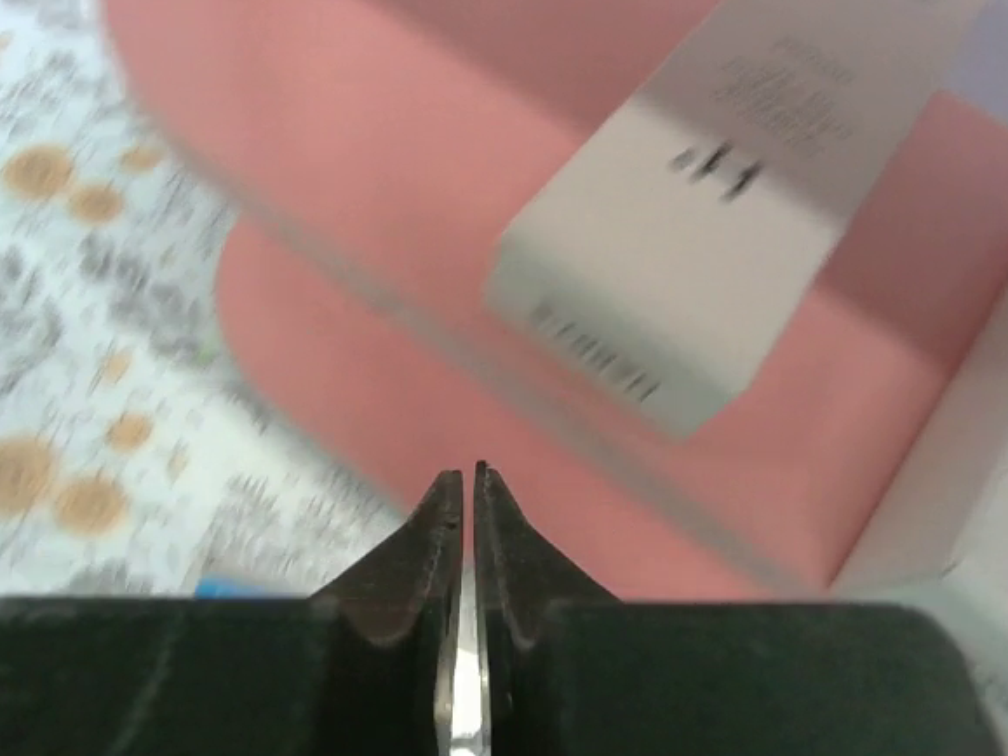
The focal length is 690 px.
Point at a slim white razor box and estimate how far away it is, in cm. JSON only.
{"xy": [665, 258], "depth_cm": 13.5}
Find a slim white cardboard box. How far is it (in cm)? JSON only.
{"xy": [944, 547], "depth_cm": 12.1}
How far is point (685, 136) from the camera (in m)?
0.149
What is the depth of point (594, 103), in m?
0.195
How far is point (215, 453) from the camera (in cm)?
33.8
